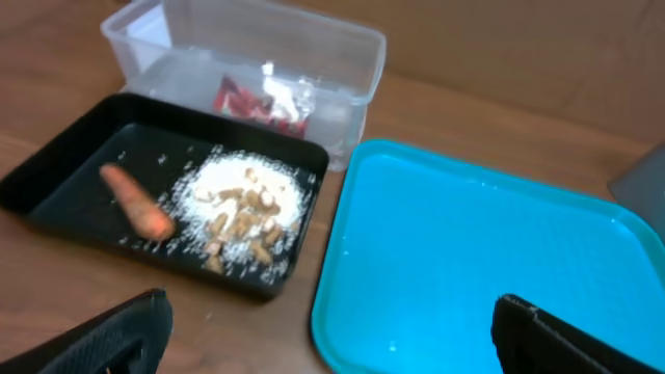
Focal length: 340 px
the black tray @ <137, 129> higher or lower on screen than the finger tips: higher
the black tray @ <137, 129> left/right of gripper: left
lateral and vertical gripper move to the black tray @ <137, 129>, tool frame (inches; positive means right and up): -9.5, -1.7
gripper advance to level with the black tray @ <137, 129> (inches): 13.0
